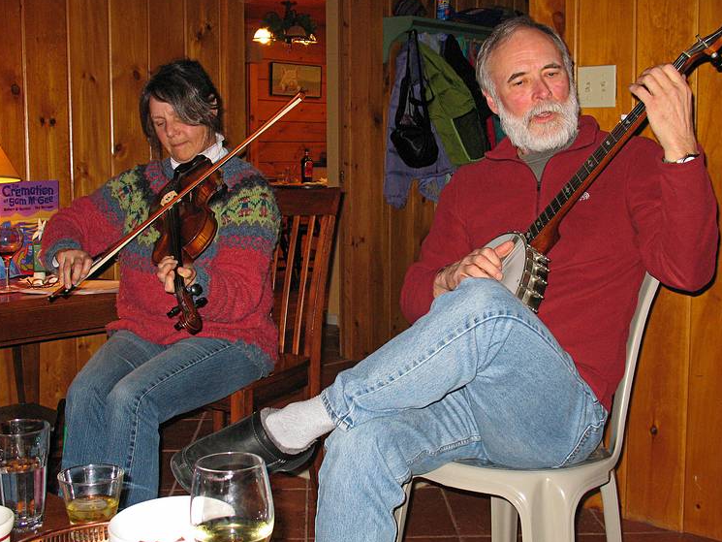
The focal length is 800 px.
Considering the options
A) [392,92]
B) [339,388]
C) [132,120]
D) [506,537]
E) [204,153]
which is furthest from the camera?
[392,92]

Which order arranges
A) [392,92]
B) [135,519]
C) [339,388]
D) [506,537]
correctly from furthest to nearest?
[392,92], [506,537], [339,388], [135,519]

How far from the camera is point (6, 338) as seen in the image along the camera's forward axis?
78.2 inches

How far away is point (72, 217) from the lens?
2.25 meters

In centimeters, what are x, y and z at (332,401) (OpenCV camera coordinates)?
(-5, 23, 138)

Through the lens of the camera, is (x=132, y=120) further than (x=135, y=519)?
Yes

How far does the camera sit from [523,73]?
1820 mm

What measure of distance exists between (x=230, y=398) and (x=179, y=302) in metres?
0.30

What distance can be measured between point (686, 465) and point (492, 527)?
71cm

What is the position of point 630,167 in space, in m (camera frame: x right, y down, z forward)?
(0.56, -0.21, 1.65)

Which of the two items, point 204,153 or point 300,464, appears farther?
point 204,153

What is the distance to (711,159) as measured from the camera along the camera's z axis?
1.99 metres

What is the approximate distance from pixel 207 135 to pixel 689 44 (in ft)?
4.21

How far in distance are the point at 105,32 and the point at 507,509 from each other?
2.18 metres

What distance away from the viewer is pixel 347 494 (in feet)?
4.39

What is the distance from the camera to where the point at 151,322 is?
209 centimetres

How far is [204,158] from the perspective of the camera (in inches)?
84.4

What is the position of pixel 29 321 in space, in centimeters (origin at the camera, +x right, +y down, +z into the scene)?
(-84, 13, 203)

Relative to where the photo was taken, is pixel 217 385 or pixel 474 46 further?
pixel 474 46

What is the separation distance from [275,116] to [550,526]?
3.89 ft

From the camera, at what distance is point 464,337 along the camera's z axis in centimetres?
131

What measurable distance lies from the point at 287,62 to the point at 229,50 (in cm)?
497

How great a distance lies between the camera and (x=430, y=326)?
4.39ft
